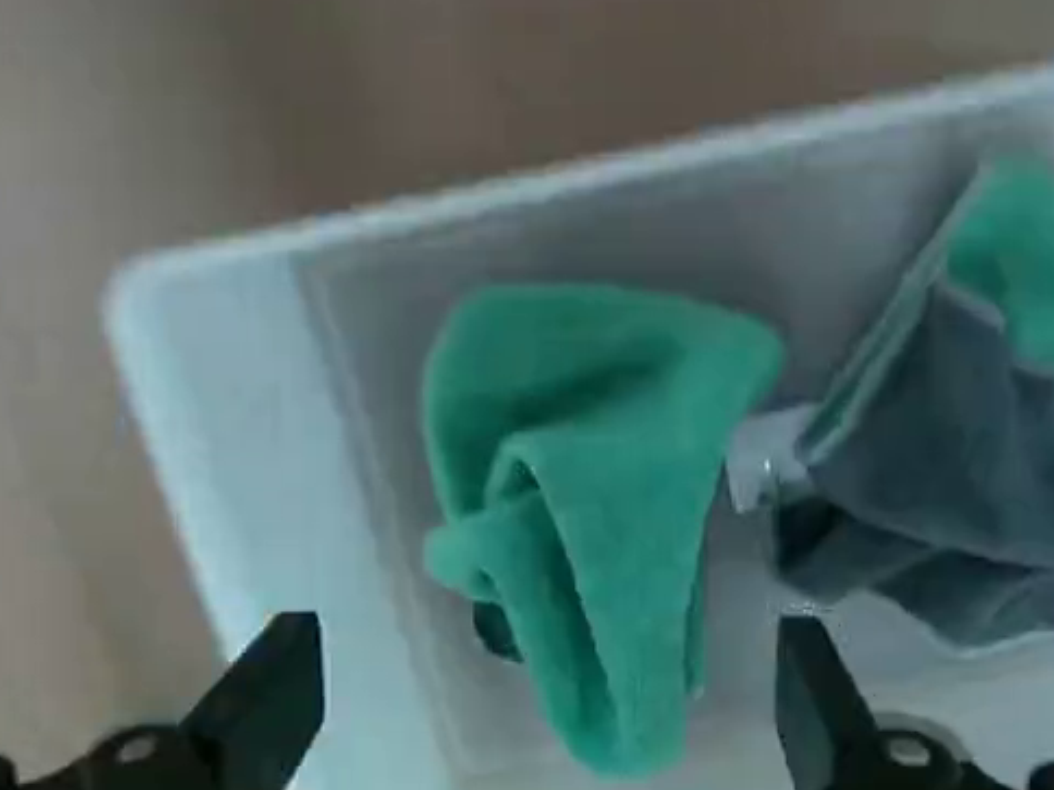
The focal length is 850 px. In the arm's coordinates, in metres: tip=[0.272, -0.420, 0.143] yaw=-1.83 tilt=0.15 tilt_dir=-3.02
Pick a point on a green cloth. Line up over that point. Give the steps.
Green cloth: at (595, 501)
Where the gripper would land: (556, 446)
Error right in the picture ~ 0.011 m
Error up in the picture ~ -0.016 m
Picture right, in the arm's axes = (cos(yaw), sin(yaw)) = (cos(-1.83), sin(-1.83)) = (-0.256, -0.967)
Picture up, in the arm's axes = (-sin(yaw), cos(yaw)) = (0.967, -0.256)
Move = error right * picture right + error up * picture up = 0.011 * (-0.256, -0.967) + (-0.016) * (0.967, -0.256) = (-0.018, -0.007) m
Target = tip + move = (0.272, -0.420) + (-0.018, -0.007) = (0.254, -0.427) m
Distance to move = sqrt((-0.018)**2 + (-0.007)**2) = 0.019 m
Lined up before the move (within 0.02 m)? 0.019 < 0.02, so yes
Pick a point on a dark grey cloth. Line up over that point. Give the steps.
Dark grey cloth: at (1011, 477)
Where the gripper would land: (556, 446)
Error right in the picture ~ 0.141 m
Error up in the picture ~ -0.015 m
Picture right, in the arm's axes = (cos(yaw), sin(yaw)) = (cos(-1.83), sin(-1.83)) = (-0.256, -0.967)
Picture up, in the arm's axes = (-sin(yaw), cos(yaw)) = (0.967, -0.256)
Move = error right * picture right + error up * picture up = 0.141 * (-0.256, -0.967) + (-0.015) * (0.967, -0.256) = (-0.051, -0.133) m
Target = tip + move = (0.272, -0.420) + (-0.051, -0.133) = (0.221, -0.553) m
Distance to move = sqrt((-0.051)**2 + (-0.133)**2) = 0.142 m
Lined up before the move (within 0.02 m)? 0.142 >= 0.02, so no
